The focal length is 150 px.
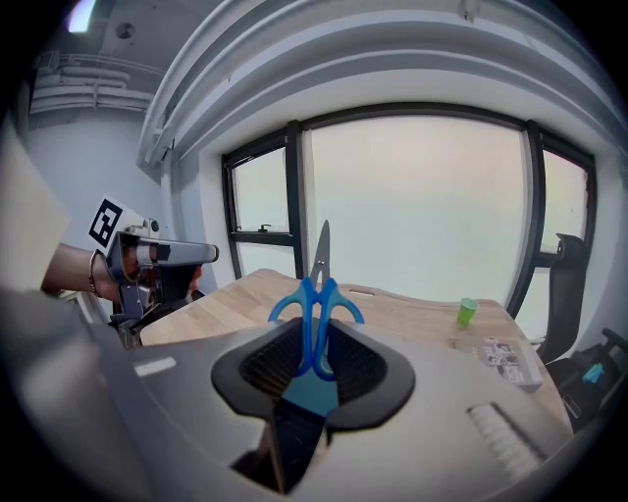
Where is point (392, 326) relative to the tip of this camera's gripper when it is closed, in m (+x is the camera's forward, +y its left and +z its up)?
(0.339, -0.263, -0.217)

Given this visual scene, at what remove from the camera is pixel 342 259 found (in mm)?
1085

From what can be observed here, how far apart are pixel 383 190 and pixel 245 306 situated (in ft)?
3.226

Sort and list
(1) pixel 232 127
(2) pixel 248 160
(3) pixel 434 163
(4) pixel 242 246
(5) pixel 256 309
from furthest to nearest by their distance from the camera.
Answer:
(4) pixel 242 246
(2) pixel 248 160
(1) pixel 232 127
(3) pixel 434 163
(5) pixel 256 309

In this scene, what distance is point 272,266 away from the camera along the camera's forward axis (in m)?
1.363

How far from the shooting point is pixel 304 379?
240 mm

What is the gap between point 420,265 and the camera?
0.856 meters

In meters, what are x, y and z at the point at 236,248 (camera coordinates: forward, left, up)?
(1.529, 0.901, -0.006)

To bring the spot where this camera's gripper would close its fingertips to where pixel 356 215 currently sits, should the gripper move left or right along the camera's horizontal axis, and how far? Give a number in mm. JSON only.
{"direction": "right", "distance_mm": 268}

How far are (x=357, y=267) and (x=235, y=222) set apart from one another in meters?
1.311

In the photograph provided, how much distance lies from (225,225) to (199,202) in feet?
1.153

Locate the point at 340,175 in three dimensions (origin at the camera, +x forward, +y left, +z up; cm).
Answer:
(93.9, -15.0, 48.9)

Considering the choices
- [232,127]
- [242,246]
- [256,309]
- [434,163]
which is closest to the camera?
[256,309]

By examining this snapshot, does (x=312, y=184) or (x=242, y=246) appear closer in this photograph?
(x=312, y=184)

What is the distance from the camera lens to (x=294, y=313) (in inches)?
21.47

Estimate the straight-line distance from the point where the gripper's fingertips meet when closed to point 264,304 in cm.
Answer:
57.4

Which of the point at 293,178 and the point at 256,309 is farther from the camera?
the point at 293,178

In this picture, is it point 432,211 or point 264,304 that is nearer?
point 264,304

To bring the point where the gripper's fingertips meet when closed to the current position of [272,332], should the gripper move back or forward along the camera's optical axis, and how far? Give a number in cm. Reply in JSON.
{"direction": "back", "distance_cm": 2.5}

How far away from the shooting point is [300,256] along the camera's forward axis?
1108 millimetres

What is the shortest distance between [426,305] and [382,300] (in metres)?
0.193

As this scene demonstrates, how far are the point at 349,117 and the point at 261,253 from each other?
1.329m

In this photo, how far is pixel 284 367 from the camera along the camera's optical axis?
7.9cm

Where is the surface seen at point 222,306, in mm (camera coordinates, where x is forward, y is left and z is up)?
(568, 426, -261)

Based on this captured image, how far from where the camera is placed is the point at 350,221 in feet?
3.251

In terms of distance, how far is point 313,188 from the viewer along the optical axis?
104.1 cm

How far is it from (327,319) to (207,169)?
1715 millimetres
